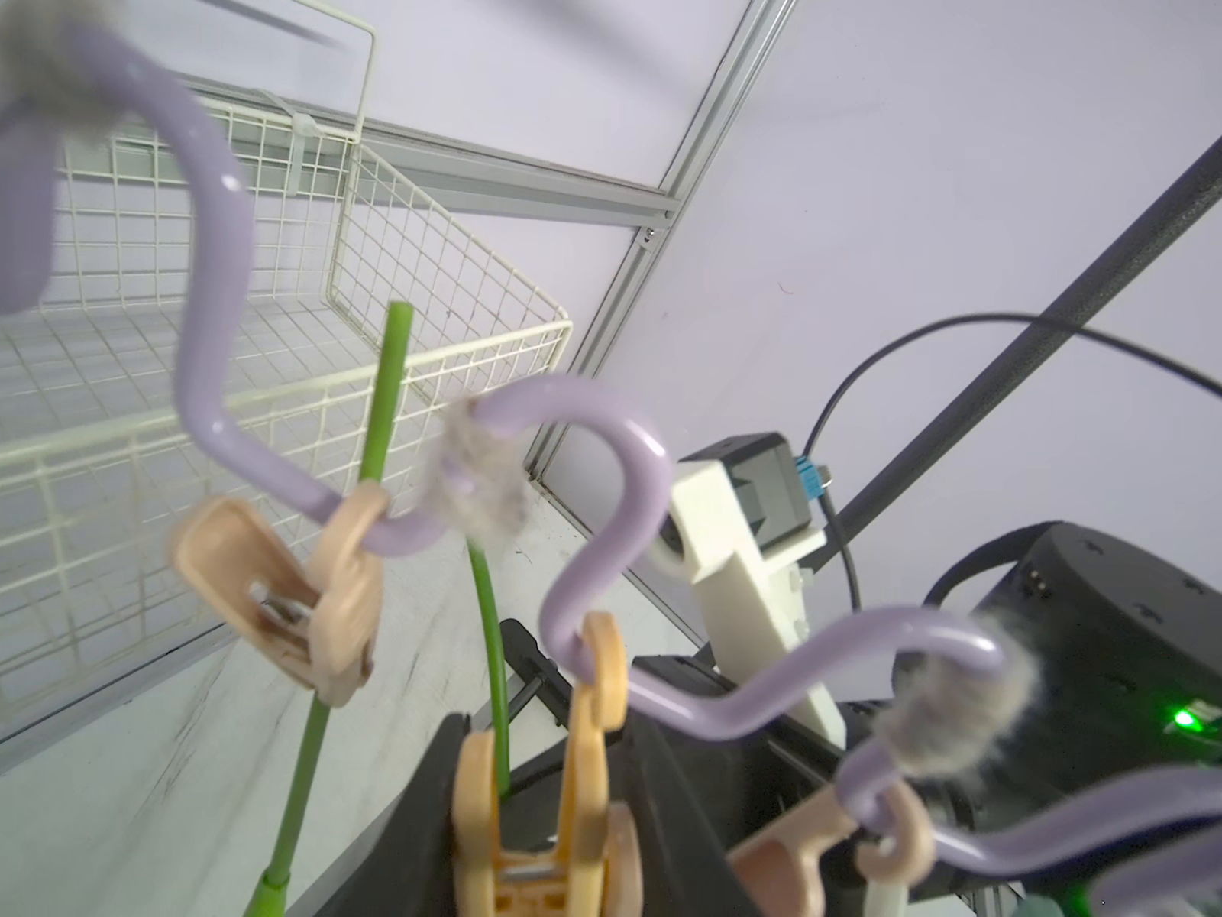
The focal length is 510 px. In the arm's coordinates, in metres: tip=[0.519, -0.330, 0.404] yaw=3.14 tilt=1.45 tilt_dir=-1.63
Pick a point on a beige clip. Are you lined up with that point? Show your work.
Beige clip: at (585, 876)
Going straight down, the gripper lands at: (551, 742)
Error right in the image ≈ 0.000 m
Error up in the image ≈ -0.023 m
Image right, in the arm's axes = (cos(yaw), sin(yaw)) = (cos(3.14), sin(3.14)) = (-1.000, 0.002)
Image up, in the arm's axes = (-sin(yaw), cos(yaw)) = (-0.002, -1.000)
Move = error right × image right + error up × image up = 0.000 × (-1.000, 0.002) + (-0.023) × (-0.002, -1.000) = (0.000, 0.023) m
New position = tip + move = (0.519, -0.330) + (0.000, 0.023) = (0.519, -0.307) m
Length of the move = √(0.000² + 0.023²) = 0.023 m
Lined up (within 0.02 m)? 0.023 ≥ 0.02, so no
